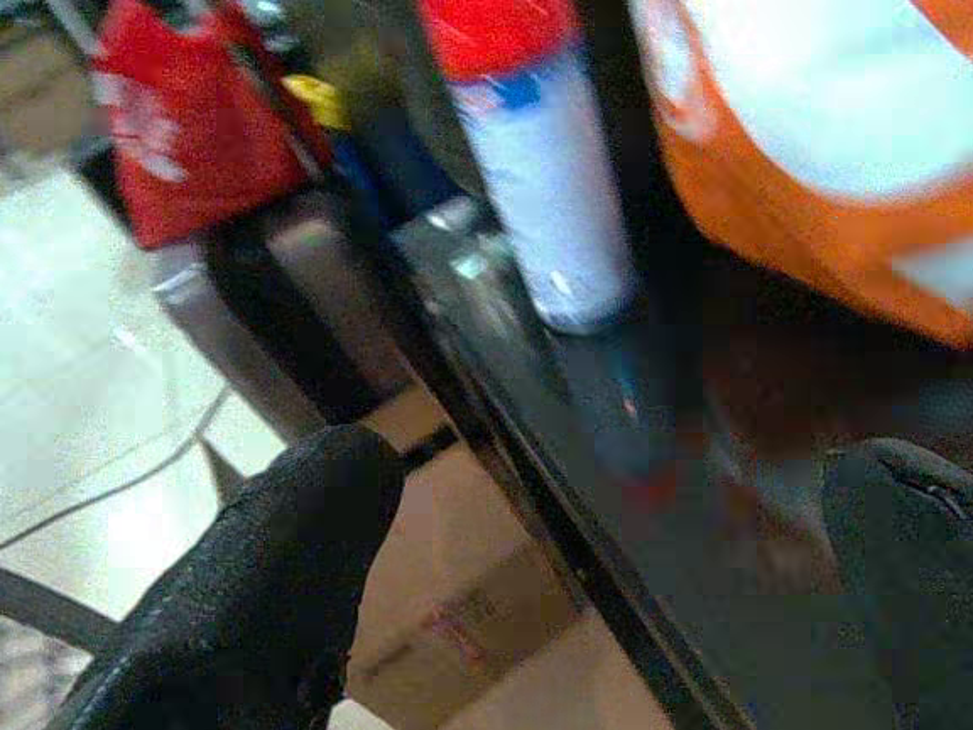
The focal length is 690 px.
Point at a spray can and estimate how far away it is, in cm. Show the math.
Position in the image: (538, 179)
Endpoints: (480, 172), (605, 141)
Apparent size = √((605 − 480)² + (172 − 141)²) = 129 px
Actual size ≈ 6.6 cm
Depth = focal length × actual size ÷ apparent size = 690 × 6.6 ÷ 129 = 35.3 cm
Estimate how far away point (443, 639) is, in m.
0.804
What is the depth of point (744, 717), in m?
0.249
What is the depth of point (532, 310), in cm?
44.4
